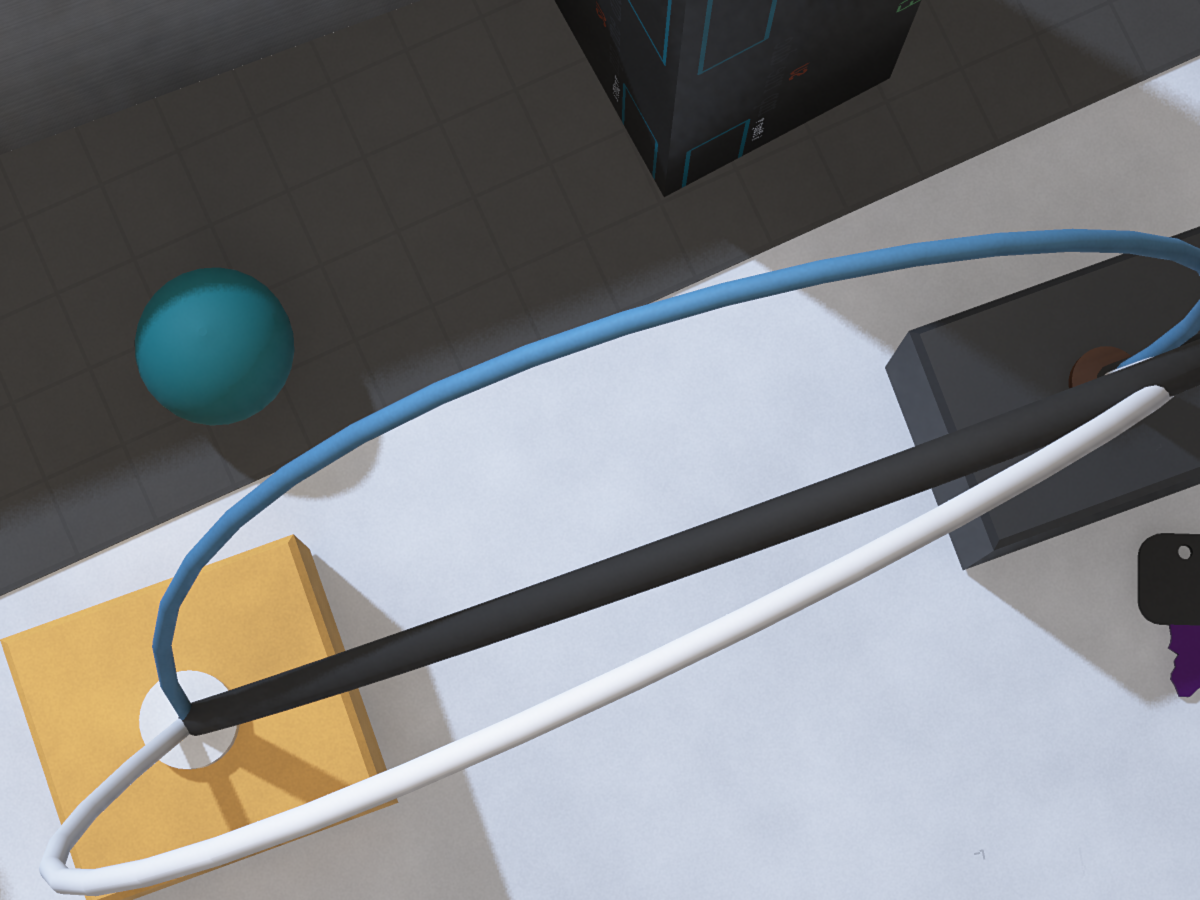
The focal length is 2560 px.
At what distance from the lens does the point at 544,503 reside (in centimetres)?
71.0

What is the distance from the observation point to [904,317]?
0.718 meters

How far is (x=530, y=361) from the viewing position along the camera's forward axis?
47.3 centimetres

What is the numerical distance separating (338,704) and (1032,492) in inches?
7.33

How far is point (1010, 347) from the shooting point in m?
0.656

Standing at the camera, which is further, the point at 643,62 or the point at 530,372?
the point at 530,372

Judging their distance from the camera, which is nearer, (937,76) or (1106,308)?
(1106,308)

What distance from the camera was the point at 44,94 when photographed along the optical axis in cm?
68.9

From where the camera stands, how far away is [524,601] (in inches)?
20.46

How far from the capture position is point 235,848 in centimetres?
44.8

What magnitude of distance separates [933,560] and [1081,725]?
6.0 centimetres

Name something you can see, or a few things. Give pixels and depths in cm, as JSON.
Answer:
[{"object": "ball", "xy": [214, 346], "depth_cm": 67.2}]

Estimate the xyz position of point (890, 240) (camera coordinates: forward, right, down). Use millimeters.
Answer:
(721, 82, -59)

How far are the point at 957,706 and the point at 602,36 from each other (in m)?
0.206

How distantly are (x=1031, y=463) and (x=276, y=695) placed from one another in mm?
206

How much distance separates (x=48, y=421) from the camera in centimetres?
71.2

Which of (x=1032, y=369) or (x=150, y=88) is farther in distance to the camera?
(x=150, y=88)

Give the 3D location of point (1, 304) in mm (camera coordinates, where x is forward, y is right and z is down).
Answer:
(716, -168, -41)
